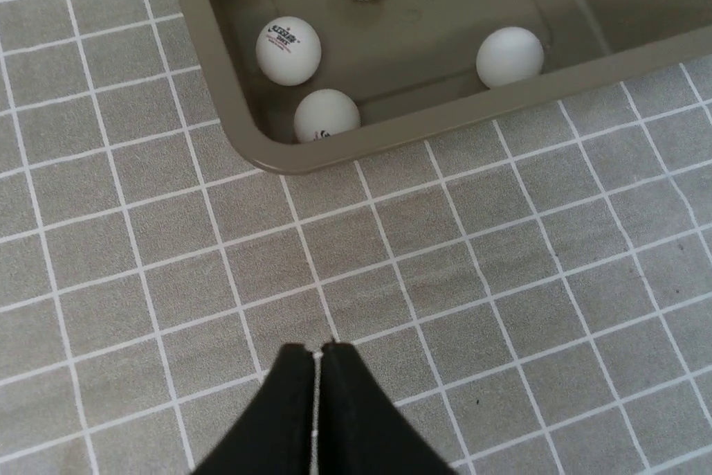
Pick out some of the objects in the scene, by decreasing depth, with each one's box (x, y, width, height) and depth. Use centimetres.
white ping pong ball: [476, 27, 69, 62]; 37.7 cm
white ping pong ball: [256, 17, 66, 70]; 37.1 cm
white ping pong ball: [294, 89, 66, 54]; 36.7 cm

